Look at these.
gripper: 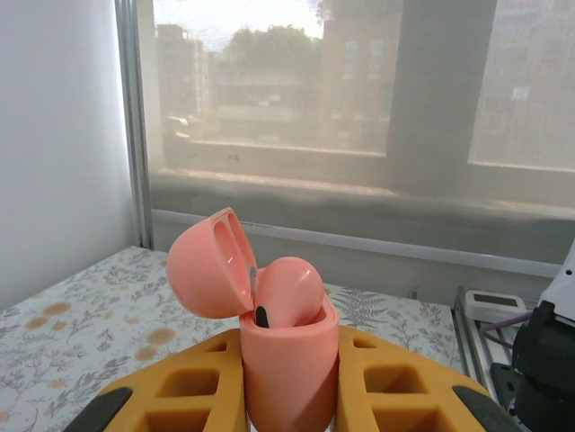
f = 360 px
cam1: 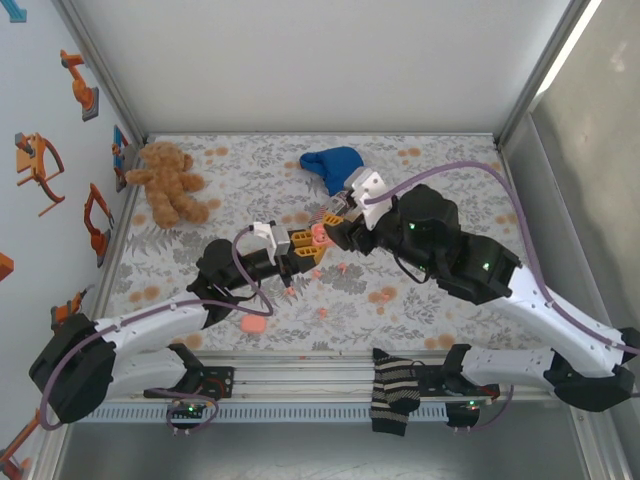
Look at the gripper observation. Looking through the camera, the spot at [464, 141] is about 0.669 meters away.
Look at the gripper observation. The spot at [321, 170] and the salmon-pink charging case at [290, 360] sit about 0.713 meters from each other.
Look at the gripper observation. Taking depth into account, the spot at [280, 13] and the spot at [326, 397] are 0.764 meters apart.
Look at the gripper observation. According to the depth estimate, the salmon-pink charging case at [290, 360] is 0.067 meters from the camera.
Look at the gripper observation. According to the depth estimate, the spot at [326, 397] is 0.071 meters from the camera.
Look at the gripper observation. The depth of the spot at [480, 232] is 0.704 meters.
